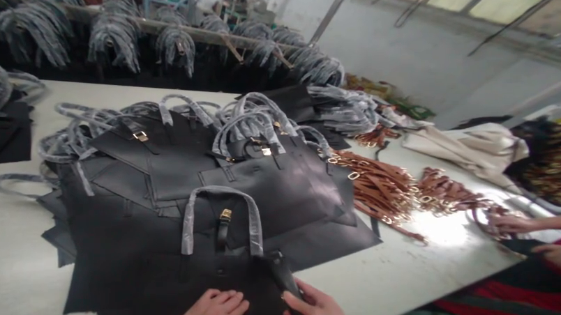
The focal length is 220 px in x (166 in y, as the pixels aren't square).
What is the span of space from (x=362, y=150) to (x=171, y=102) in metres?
0.889

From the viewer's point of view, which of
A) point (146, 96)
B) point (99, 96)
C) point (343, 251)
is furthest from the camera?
point (146, 96)

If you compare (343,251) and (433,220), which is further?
(433,220)

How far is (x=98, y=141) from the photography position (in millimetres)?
472

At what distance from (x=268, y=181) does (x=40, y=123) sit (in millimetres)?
770

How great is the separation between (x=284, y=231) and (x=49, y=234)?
55.7cm

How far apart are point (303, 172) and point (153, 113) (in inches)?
22.43

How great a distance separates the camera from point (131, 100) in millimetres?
1024

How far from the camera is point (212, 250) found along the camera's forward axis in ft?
1.569

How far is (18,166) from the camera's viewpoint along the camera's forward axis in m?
0.421

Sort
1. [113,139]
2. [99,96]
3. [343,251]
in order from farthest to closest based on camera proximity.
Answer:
[99,96], [343,251], [113,139]

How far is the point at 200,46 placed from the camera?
4.845 ft

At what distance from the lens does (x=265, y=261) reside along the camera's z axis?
0.503 m

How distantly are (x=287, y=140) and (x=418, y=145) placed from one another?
92.5cm

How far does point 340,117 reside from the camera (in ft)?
3.550

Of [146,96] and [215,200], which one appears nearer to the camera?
[215,200]

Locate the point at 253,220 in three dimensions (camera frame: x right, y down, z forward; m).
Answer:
(-0.069, 0.215, 0.552)

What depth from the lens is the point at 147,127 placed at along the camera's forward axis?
58.1 cm

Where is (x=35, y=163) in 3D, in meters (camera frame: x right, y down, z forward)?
(-0.643, 0.016, 0.444)

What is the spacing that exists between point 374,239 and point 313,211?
0.705ft

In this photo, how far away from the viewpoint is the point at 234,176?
60.3cm

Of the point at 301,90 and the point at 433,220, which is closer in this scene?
the point at 433,220

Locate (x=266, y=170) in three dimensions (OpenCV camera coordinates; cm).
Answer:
(-4.1, 5.1, 64.1)
